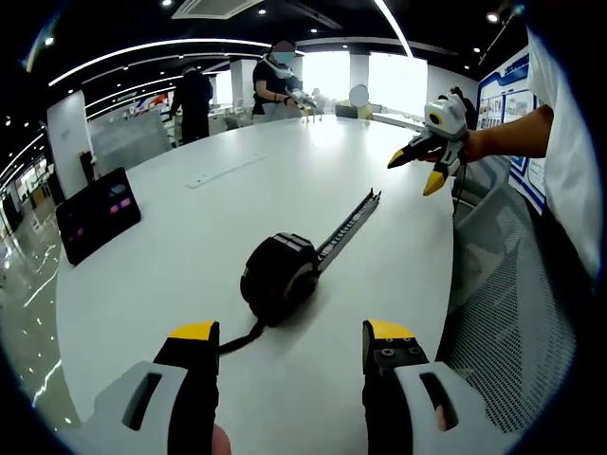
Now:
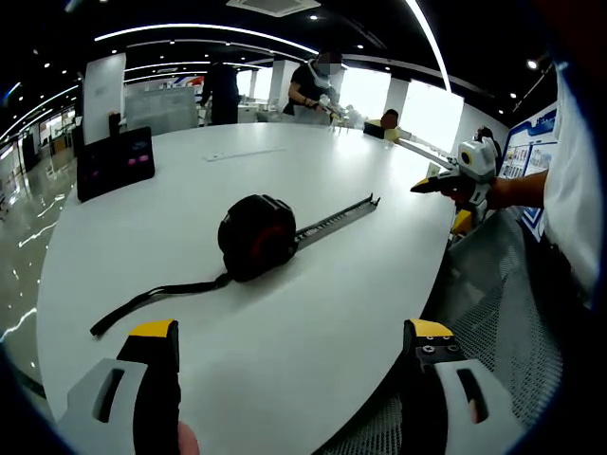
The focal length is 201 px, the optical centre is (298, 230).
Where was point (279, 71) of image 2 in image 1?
[237, 72]
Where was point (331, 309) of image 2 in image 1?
hidden
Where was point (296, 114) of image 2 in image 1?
[266, 112]
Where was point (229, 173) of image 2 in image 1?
[218, 198]
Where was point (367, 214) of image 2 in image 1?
[373, 212]
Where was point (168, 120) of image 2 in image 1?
[139, 149]
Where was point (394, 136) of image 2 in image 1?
[367, 113]
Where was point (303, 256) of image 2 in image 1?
[327, 278]
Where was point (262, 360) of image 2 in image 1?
[321, 396]
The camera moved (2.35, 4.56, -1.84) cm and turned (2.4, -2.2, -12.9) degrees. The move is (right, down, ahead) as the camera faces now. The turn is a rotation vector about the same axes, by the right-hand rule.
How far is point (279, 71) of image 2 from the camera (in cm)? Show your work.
Same point in image 1: (237, 72)
Lens distortion: too large to triangulate
Depth by eye ~ 471.5 cm
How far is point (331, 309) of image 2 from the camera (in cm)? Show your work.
Same point in image 1: hidden, so can't triangulate
Depth by eye ~ 20.9 cm
